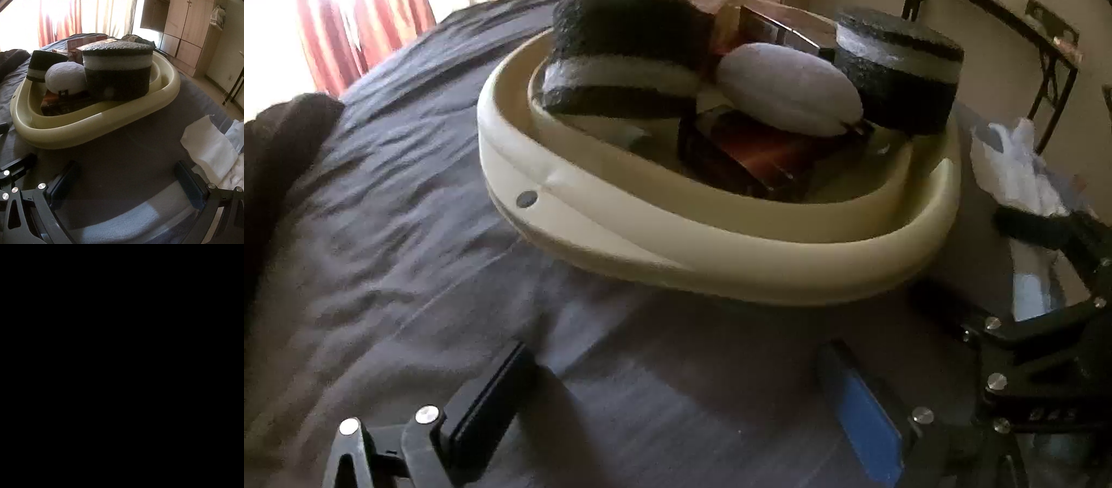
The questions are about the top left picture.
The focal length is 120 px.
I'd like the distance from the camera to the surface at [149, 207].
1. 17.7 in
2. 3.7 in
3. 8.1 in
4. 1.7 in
2
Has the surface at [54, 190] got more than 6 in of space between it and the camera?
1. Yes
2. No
2
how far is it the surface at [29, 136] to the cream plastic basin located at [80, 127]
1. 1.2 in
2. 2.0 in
2
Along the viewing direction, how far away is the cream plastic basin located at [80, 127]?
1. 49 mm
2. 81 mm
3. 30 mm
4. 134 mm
2
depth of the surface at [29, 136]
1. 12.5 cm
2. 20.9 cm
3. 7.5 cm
3
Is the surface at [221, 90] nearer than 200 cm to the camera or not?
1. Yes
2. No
1
